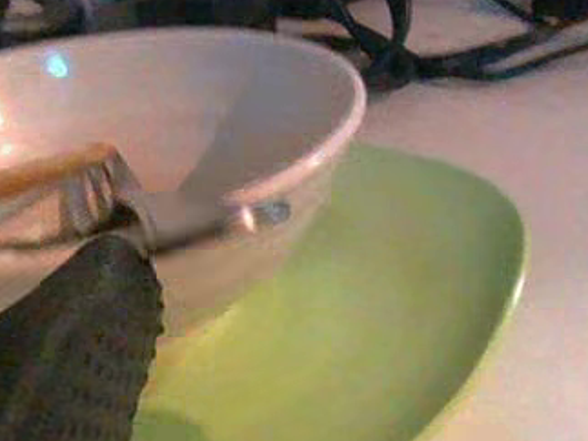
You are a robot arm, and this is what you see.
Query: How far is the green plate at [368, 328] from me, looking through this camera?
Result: About 0.212 metres from the camera.
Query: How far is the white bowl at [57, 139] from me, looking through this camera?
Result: About 0.258 metres from the camera.
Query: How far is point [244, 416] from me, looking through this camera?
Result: About 0.191 metres from the camera.
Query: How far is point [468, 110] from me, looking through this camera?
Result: About 0.354 metres from the camera.
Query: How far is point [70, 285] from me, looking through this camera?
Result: About 0.085 metres from the camera.
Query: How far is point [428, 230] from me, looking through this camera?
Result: About 0.244 metres from the camera.
